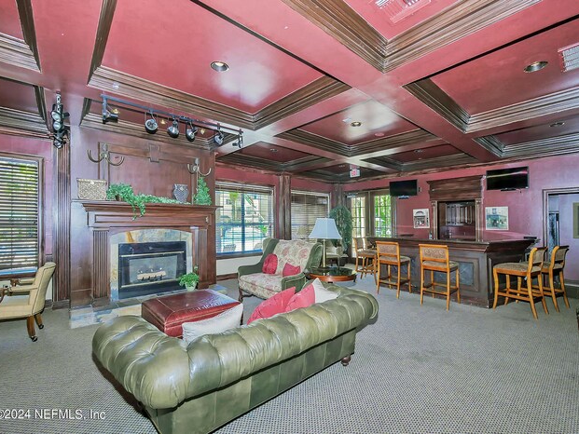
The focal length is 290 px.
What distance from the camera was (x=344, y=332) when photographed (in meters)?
2.37

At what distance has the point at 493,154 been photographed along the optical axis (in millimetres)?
5495

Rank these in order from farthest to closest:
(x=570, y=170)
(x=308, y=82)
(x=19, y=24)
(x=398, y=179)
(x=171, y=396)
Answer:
(x=398, y=179), (x=570, y=170), (x=308, y=82), (x=19, y=24), (x=171, y=396)

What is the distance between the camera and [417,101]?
10.6 ft

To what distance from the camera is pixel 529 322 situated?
3.78 m

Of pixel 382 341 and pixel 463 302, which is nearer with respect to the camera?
pixel 382 341

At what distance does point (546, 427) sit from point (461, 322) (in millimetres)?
2034

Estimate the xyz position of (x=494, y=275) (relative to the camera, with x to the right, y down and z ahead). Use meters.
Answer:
(3.21, 0.91, 4.44)

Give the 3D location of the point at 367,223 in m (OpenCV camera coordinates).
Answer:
(2.42, 0.19, 8.81)

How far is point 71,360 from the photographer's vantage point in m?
2.84

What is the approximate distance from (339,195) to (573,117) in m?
5.80

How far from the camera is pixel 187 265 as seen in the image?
201 inches

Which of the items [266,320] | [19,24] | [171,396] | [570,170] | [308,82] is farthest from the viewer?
[570,170]

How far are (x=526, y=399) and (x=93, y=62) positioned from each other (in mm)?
4625

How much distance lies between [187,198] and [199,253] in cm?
104

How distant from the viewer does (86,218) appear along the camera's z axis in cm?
422

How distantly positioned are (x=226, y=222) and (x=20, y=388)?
184 inches

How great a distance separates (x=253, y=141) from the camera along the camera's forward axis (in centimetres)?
480

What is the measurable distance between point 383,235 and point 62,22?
26.1ft

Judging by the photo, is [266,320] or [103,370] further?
[103,370]

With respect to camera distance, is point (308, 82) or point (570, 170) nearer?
point (308, 82)

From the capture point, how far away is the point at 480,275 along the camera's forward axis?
454cm

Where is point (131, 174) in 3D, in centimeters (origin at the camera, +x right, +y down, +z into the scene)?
(-259, -70, 473)
